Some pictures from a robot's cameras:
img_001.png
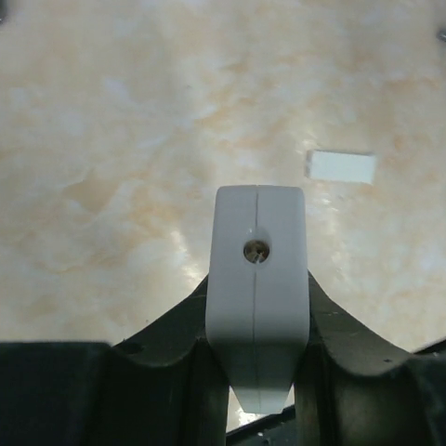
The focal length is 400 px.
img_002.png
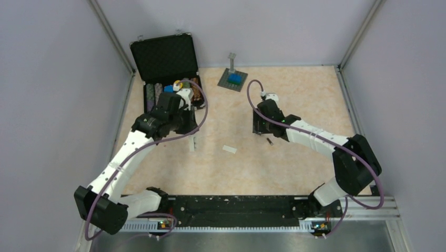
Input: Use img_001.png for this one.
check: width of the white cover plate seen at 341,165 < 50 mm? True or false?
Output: true
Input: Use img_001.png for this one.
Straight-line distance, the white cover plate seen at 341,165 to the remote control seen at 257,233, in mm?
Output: about 279 mm
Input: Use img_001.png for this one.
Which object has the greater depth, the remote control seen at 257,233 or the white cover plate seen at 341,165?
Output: the white cover plate
